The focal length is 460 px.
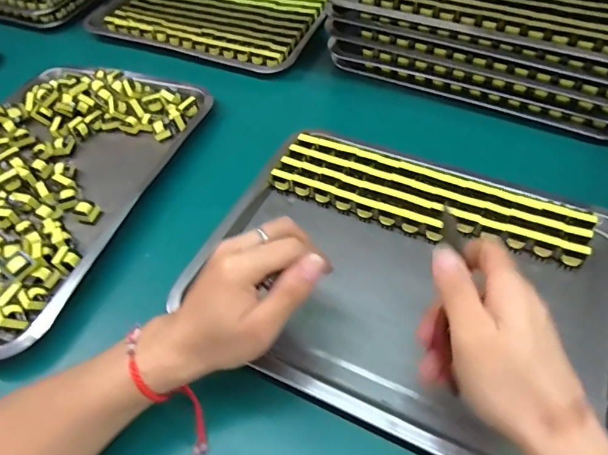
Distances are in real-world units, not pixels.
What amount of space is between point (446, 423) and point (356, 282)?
15.5 cm

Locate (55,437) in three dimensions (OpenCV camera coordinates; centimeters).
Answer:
(-16.1, 13.5, 31.9)

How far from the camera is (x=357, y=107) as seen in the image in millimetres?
667

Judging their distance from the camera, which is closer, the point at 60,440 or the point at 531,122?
the point at 60,440

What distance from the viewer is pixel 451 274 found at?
0.273 m

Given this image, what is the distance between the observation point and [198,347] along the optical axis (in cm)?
31.6

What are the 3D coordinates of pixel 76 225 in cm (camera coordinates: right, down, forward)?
(-24.5, -0.4, 50.9)

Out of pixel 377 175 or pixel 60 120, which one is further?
pixel 60 120

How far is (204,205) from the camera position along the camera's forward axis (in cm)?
58.2

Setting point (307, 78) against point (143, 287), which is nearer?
point (143, 287)

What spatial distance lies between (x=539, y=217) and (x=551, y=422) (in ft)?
0.841

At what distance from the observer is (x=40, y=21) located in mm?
773

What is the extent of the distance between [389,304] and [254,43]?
0.429 metres

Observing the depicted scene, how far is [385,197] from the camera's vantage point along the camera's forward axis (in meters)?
0.474

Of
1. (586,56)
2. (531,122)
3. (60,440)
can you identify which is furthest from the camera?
(531,122)

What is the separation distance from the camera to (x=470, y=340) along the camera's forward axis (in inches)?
9.96

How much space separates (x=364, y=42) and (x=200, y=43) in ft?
0.830

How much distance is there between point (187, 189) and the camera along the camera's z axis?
0.557 meters

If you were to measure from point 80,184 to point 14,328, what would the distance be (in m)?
0.189

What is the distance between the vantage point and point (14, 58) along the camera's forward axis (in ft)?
2.423

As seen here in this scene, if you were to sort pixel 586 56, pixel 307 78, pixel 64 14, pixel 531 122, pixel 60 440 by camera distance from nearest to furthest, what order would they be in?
pixel 60 440 → pixel 586 56 → pixel 531 122 → pixel 307 78 → pixel 64 14

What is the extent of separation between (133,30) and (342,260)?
51.3 cm

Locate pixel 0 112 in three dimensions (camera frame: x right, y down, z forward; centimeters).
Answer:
(-38.6, -14.8, 59.2)
